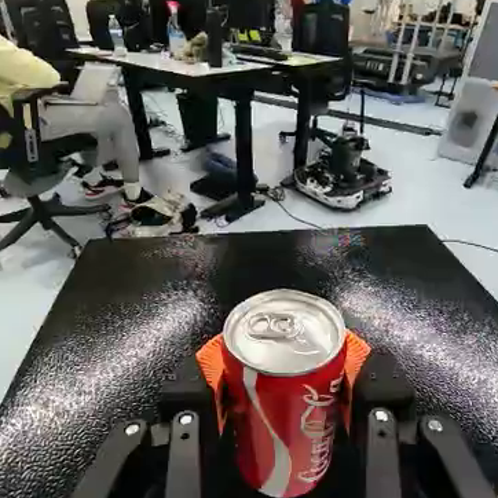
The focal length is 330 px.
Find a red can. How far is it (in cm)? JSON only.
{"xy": [282, 336], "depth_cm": 14.3}
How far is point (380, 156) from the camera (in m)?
3.117
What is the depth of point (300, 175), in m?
2.325
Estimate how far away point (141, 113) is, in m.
2.511
